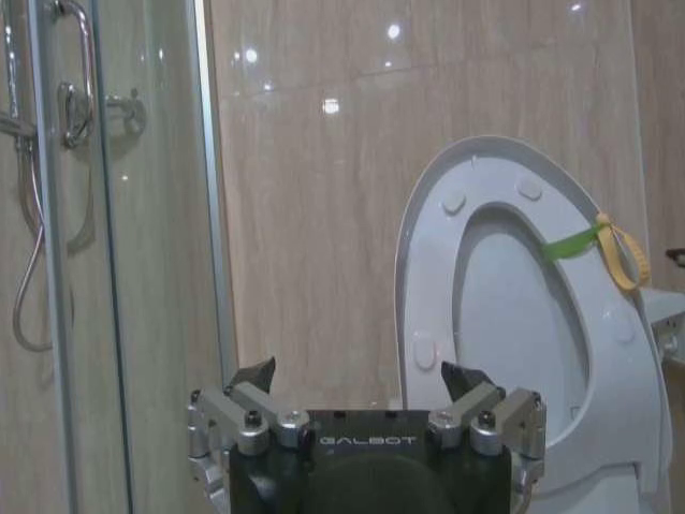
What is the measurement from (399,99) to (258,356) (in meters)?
0.59

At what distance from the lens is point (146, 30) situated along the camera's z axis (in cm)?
68.5

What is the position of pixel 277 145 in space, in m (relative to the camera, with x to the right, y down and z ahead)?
(-0.163, -0.209, 0.879)

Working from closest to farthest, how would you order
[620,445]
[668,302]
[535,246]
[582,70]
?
[620,445], [535,246], [668,302], [582,70]

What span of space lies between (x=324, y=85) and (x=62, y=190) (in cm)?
58.2

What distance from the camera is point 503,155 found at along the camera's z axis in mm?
623

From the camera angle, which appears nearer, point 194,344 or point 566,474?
point 566,474

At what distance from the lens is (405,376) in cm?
52.1

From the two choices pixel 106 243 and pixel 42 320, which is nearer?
pixel 106 243

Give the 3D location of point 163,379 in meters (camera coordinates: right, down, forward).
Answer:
(-0.322, 0.166, 0.629)

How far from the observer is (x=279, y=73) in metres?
0.88

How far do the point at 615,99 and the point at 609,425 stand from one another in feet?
2.11

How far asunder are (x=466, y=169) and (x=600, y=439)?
0.37 metres

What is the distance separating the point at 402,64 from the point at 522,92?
0.30 m

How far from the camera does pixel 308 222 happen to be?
0.87 meters

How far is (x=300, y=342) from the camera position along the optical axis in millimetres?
856

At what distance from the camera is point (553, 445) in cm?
48.9

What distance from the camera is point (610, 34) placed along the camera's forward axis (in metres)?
0.83

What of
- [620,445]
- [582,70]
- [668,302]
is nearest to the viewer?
[620,445]

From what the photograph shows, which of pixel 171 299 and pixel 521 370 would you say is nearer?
pixel 521 370

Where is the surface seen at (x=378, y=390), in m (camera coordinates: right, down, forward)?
(0.087, 0.243, 0.842)

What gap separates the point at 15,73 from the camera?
883 millimetres

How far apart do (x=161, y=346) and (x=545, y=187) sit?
2.287ft
